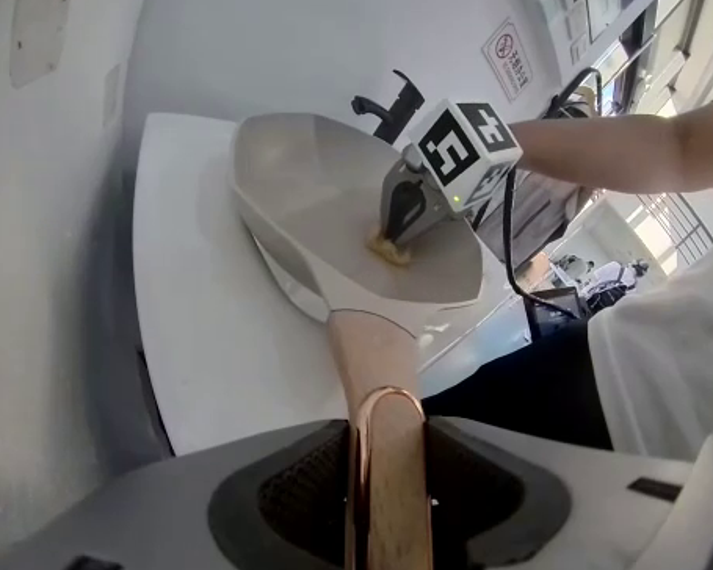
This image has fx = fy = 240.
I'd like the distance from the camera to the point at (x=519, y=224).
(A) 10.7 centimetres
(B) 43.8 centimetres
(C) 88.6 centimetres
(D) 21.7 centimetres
C

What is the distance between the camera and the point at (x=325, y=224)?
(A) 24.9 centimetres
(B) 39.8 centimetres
A

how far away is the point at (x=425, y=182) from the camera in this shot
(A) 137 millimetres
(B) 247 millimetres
B

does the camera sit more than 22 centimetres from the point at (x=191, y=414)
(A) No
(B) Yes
A

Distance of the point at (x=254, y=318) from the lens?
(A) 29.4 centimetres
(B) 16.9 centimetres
B

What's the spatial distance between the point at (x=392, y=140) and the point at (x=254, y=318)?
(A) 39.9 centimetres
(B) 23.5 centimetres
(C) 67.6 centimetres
A

